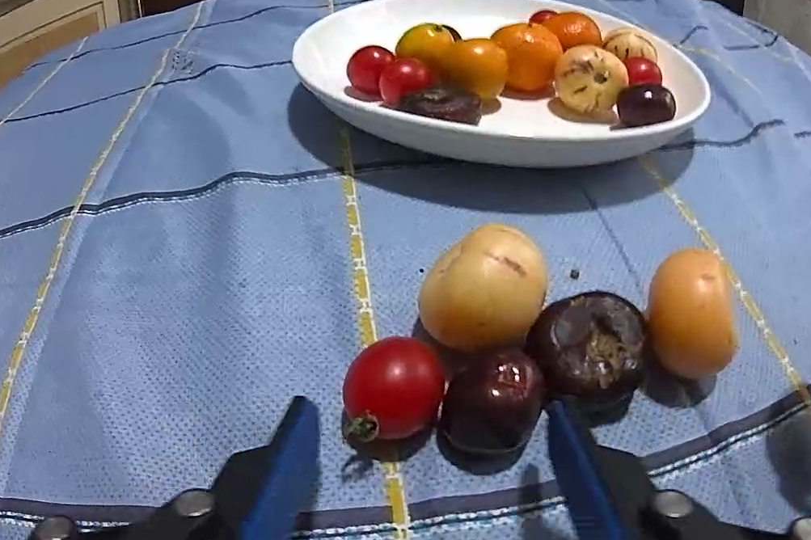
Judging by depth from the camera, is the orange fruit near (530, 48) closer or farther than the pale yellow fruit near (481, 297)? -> farther
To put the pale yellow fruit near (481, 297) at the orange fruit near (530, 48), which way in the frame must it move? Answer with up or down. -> up
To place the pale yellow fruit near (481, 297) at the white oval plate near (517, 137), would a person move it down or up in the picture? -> up
